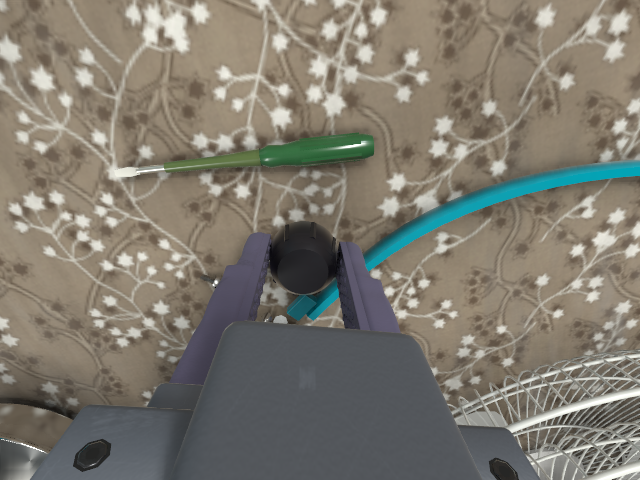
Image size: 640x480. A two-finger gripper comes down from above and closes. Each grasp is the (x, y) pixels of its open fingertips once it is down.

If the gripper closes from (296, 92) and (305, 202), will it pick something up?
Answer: Yes

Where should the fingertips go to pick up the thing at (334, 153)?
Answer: [[240, 127], [248, 184]]

